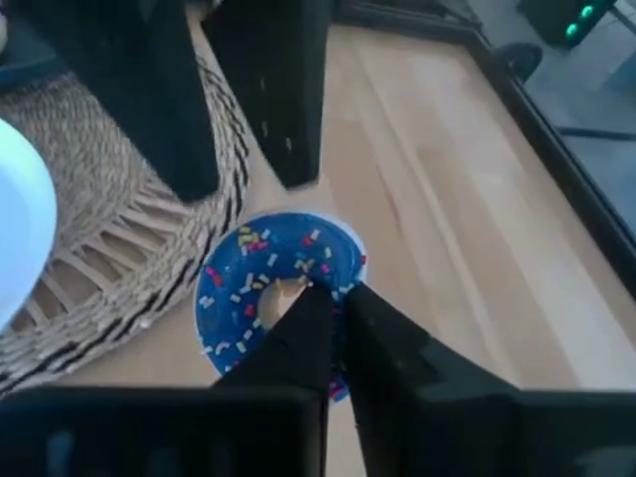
Taking the blue sprinkled donut at pixel (251, 294) as the reference, the spot at (570, 312) is farther away by two hundred thirty-two millimetres.
Of the spot at (349, 176) and the spot at (569, 223), the one farther from the camera is the spot at (569, 223).
The distance of the spot at (569, 223) from the blue sprinkled donut at pixel (251, 294) is about three hundred eighty-five millimetres.
Taking depth into account, the spot at (467, 106) and the spot at (570, 312) are two hundred thirty-seven millimetres apart.
The picture puts the spot at (535, 232) at a depth of three hundred eighty millimetres.
